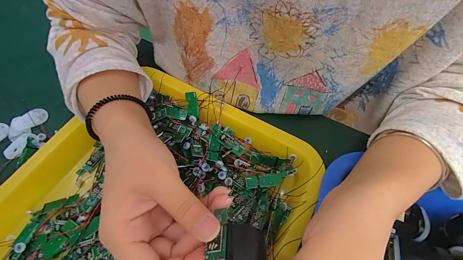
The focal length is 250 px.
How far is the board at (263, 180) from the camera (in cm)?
25.2
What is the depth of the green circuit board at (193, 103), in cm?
27.8
